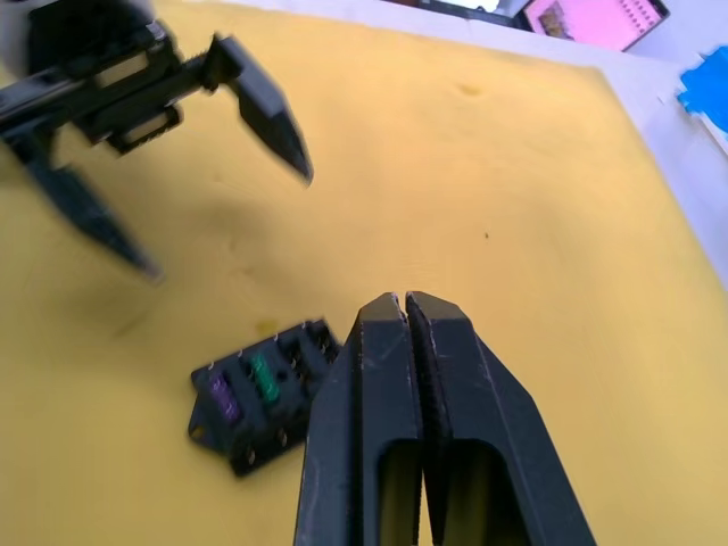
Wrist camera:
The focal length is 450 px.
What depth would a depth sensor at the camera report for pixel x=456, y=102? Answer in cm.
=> Roughly 38.6 cm.
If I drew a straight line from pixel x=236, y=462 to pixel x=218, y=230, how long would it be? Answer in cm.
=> Roughly 12.4 cm.
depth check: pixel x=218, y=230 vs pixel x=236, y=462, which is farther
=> Pixel x=218, y=230.
